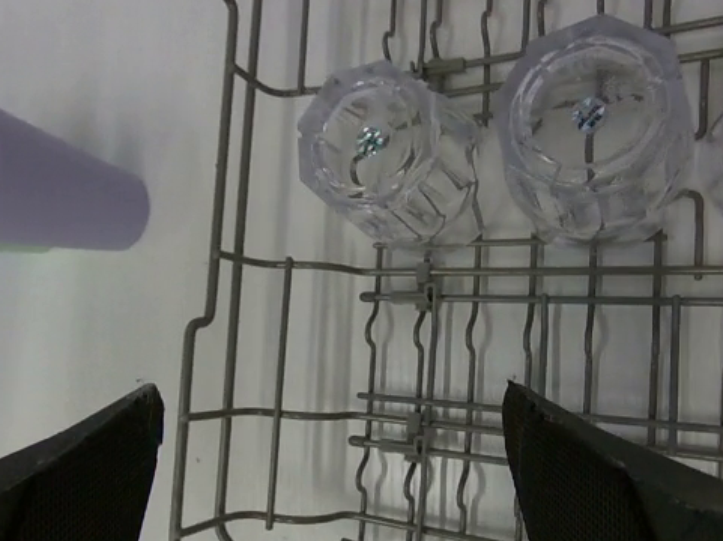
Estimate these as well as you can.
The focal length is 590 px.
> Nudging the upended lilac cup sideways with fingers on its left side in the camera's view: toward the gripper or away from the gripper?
toward the gripper
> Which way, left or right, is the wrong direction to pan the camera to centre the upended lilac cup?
right
